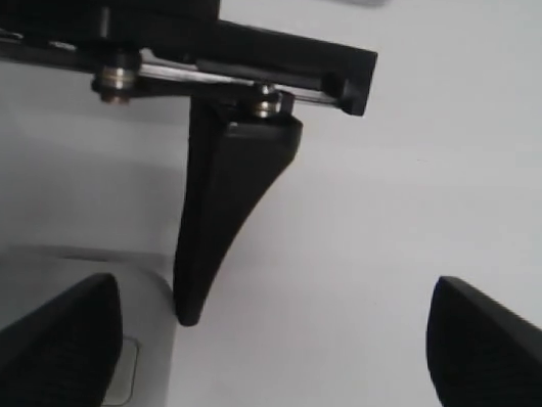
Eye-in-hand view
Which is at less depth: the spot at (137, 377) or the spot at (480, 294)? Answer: the spot at (480, 294)
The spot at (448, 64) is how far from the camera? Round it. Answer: 0.28 meters
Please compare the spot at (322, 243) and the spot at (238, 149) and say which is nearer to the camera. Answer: the spot at (238, 149)
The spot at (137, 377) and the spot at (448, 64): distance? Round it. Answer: 0.23 meters
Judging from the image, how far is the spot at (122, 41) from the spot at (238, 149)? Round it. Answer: 0.04 meters
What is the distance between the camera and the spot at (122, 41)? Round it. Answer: 0.11 meters
